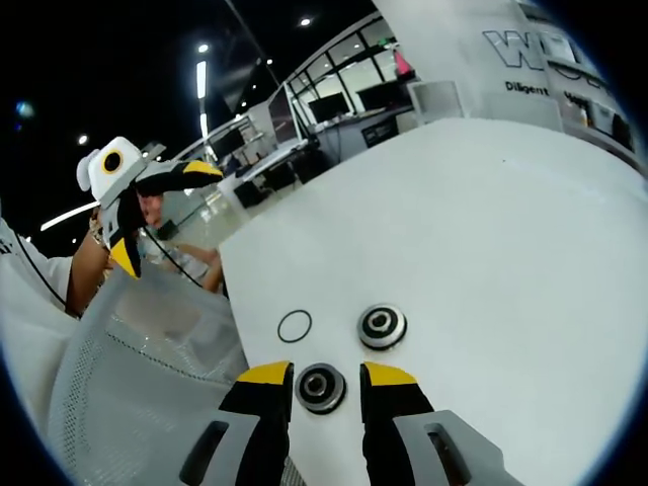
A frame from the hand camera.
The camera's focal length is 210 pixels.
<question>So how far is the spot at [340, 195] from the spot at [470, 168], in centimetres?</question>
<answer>Around 29.0 centimetres, point to point.</answer>
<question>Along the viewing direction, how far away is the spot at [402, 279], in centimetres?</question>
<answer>It's 22.0 centimetres away.</answer>
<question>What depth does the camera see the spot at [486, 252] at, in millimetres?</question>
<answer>I'd estimate 191 millimetres.</answer>
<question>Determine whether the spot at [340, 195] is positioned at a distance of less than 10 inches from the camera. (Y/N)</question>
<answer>N</answer>
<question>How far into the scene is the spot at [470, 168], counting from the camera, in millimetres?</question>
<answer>Maybe 338 millimetres.</answer>
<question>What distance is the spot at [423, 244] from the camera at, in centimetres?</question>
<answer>Looks like 24.4 centimetres.</answer>
